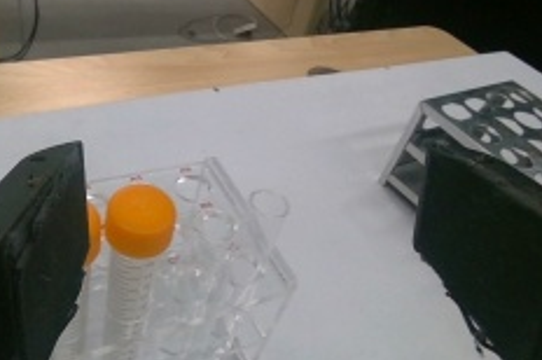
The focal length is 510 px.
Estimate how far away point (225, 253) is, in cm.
20.9
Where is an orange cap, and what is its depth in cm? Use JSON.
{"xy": [141, 220], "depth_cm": 14.6}
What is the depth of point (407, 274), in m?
0.312
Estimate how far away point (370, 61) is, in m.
0.559
